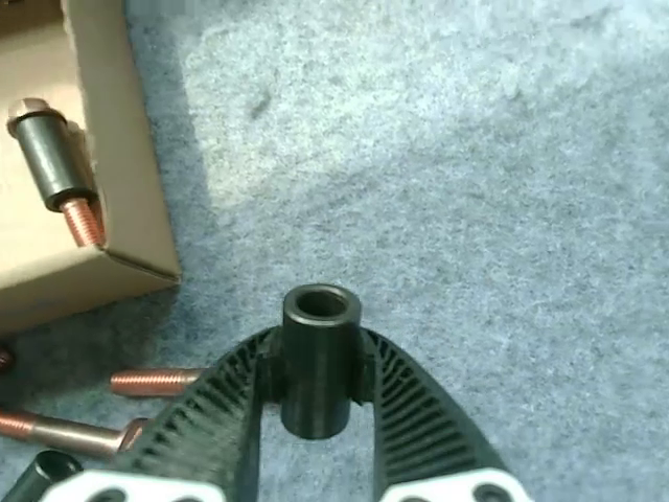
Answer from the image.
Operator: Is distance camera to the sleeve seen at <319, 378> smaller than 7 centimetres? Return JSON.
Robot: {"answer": false}
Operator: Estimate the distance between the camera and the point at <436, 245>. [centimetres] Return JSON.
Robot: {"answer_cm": 17.5}
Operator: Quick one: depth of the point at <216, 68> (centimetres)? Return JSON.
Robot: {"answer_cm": 19.8}
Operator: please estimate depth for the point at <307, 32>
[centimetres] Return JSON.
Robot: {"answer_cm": 19.8}
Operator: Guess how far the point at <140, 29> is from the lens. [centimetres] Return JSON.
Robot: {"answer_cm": 20.6}
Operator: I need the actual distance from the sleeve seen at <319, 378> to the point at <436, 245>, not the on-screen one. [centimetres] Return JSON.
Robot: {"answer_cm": 8.1}
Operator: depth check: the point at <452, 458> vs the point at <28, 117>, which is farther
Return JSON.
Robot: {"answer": "point at <28, 117>"}
